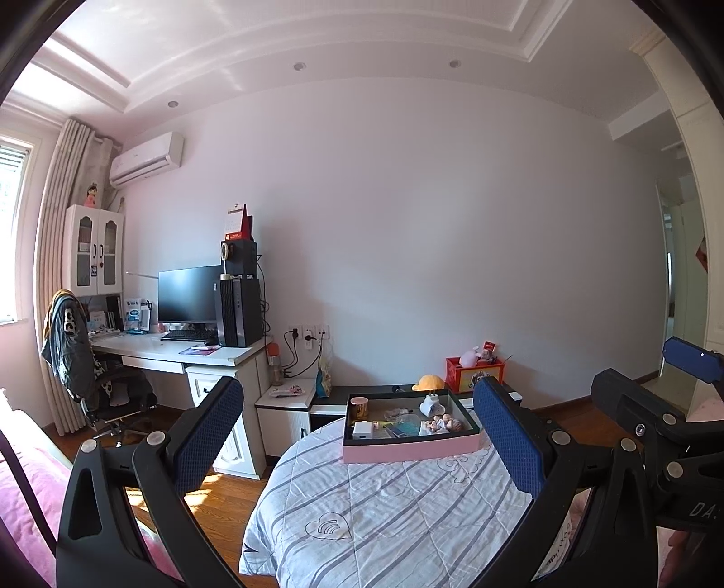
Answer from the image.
1. Give the depth of point 456,355 relative to the camera. Give it in feet.
5.5 ft
2. Work out how far point 456,355 is from point 322,108. Give it in feet.
6.3 ft
3. Where along the depth axis is point 322,108, counting from the camera, in feet?
5.4 ft
4. Need depth of point 411,225 from the camera. Give it in feet.
5.4 ft
5. From the camera's point of view, is point 245,376 more than 8 ft away? Return a boolean.
False
